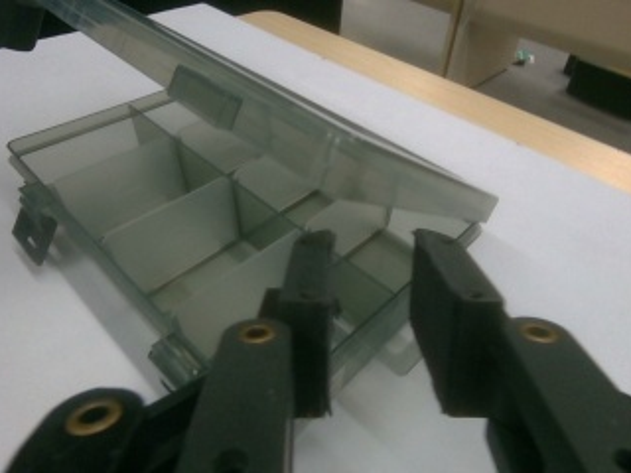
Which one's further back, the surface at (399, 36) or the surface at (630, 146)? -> The farther one is the surface at (399, 36).
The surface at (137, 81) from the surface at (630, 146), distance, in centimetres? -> It's about 178.8 cm.
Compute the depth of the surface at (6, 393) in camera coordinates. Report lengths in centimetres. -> The depth is 17.1 cm.
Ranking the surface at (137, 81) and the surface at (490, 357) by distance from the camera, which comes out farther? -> The surface at (137, 81) is further away.
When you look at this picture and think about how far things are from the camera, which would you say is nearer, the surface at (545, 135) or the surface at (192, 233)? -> Pretty sure it's the surface at (192, 233).
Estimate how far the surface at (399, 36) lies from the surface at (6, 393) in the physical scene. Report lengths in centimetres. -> approx 235.6 cm
